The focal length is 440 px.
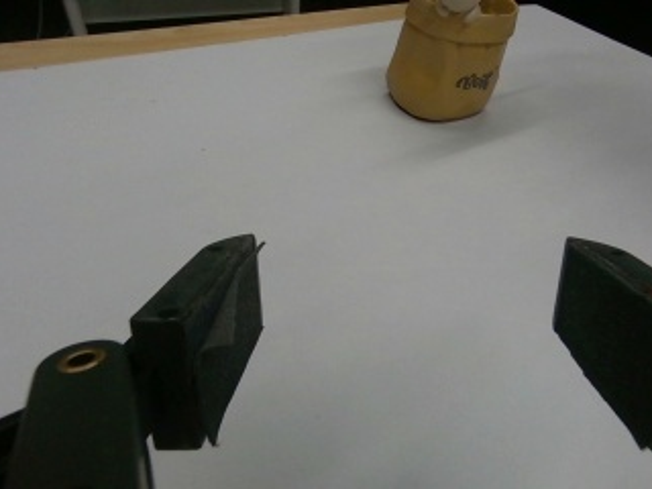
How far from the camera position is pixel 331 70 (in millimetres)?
379

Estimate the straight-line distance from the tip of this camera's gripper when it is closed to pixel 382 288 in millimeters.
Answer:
104

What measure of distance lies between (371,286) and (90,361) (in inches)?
6.23

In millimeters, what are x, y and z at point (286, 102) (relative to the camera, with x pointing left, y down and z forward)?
(29, -105, 333)

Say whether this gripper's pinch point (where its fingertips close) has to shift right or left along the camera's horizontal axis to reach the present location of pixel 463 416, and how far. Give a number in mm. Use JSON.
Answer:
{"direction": "right", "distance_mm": 35}

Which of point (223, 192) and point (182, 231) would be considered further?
point (223, 192)

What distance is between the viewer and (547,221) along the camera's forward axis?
0.261 m

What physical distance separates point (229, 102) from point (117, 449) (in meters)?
0.305

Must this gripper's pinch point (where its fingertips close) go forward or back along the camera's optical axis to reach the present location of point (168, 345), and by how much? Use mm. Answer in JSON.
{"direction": "back", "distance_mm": 45}

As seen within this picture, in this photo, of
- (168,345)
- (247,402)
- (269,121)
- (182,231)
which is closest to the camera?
(168,345)

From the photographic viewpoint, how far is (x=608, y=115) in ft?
1.215

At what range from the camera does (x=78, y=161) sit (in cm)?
26.4

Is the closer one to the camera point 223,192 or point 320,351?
point 320,351

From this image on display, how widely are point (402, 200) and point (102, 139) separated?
0.186m

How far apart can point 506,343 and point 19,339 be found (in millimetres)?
203

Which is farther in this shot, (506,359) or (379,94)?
(379,94)

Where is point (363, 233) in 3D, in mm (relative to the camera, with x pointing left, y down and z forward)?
(-21, -6, 241)

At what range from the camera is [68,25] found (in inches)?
58.76

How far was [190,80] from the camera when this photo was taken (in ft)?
1.126

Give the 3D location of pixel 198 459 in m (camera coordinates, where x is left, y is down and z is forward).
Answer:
(0.043, 0.074, 0.155)

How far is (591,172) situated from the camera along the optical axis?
304mm

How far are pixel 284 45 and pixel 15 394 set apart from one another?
34.6 cm

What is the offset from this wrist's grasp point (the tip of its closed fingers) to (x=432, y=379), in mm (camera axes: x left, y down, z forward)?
(-25, 49, 69)

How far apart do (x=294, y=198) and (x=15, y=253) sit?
134mm

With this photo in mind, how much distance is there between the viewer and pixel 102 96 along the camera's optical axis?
31.6 cm

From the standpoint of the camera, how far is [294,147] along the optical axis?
29.2 centimetres

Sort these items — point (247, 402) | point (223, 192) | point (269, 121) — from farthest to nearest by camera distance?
point (269, 121) > point (223, 192) > point (247, 402)
